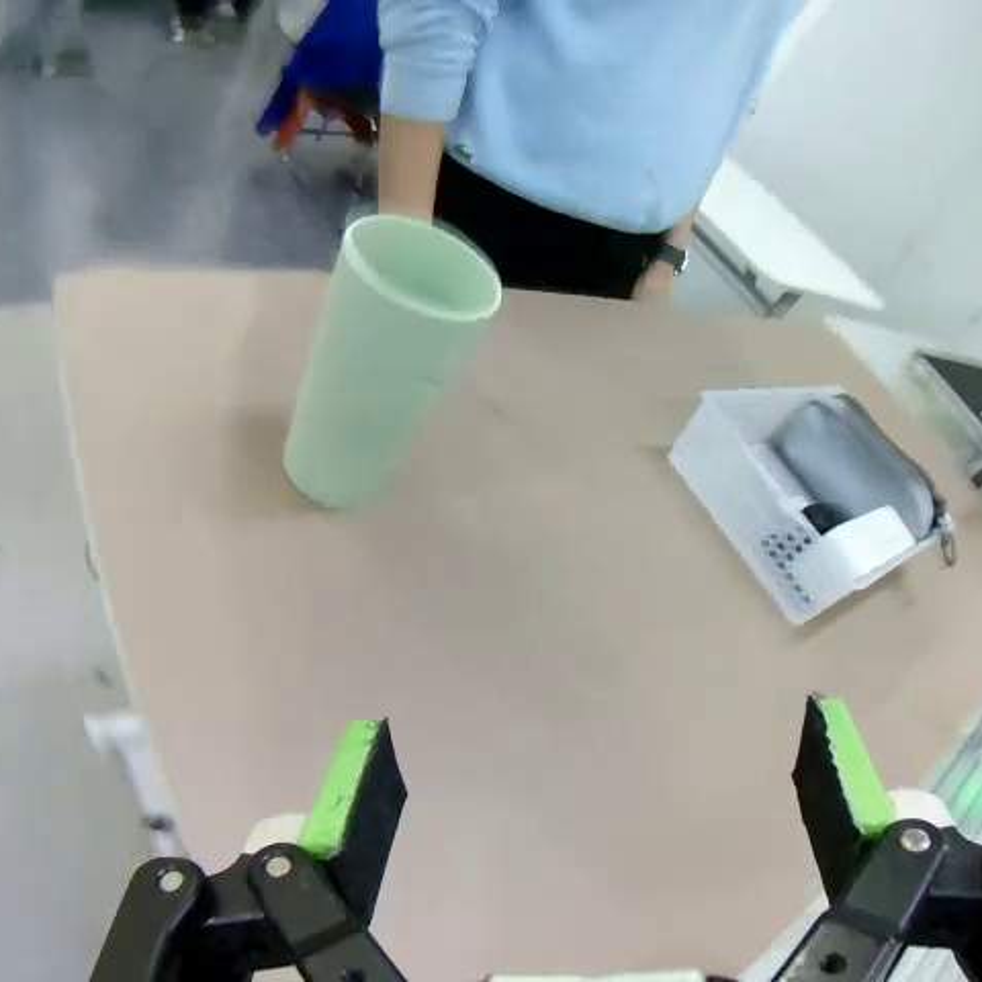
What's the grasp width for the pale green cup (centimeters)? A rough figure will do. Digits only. 7
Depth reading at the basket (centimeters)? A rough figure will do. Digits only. 61
